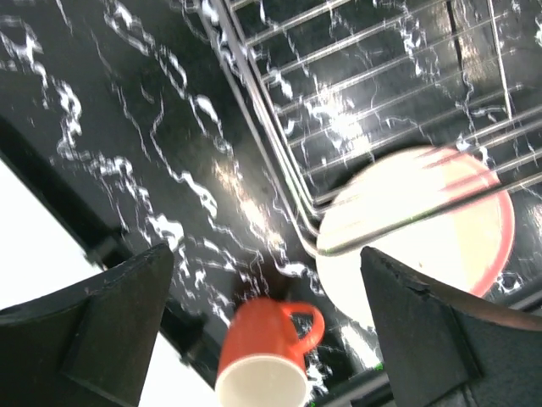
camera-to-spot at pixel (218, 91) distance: 30 centimeters
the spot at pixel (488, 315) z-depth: 7 centimeters
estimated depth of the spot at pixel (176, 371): 35 centimeters
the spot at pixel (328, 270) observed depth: 36 centimeters
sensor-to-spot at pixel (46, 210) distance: 31 centimeters
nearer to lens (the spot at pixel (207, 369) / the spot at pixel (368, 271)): the spot at pixel (368, 271)
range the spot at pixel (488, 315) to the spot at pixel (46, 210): 35 centimeters
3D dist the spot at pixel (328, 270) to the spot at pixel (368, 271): 23 centimeters
